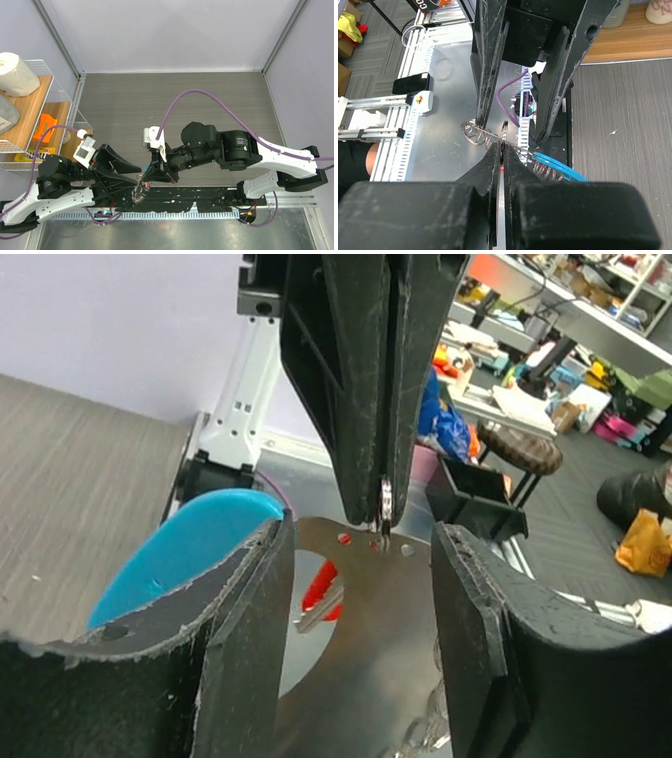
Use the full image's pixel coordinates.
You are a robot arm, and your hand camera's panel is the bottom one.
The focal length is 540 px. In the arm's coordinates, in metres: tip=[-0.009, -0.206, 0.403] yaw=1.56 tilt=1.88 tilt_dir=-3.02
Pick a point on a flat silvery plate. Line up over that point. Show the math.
Flat silvery plate: at (369, 608)
Spot straight below the gripper: (352, 557)
Offset right in the picture ≈ 0.010 m
Offset up in the picture ≈ -0.008 m
Picture right, in the arm's axes = (cos(yaw), sin(yaw)) = (cos(1.56), sin(1.56)) = (0.011, 1.000)
Picture up, in the arm's axes = (-sin(yaw), cos(yaw)) = (-1.000, 0.011)
Move = offset right × picture right + offset up × picture up = 0.010 × (0.011, 1.000) + (-0.008) × (-1.000, 0.011) = (0.008, 0.010) m
Goal = tip + move = (-0.009, -0.206) + (0.008, 0.010) = (-0.001, -0.196) m
Distance to move = √(0.008² + 0.010²) = 0.013 m
Already lined up (within 0.02 m)? 0.013 < 0.02, so yes
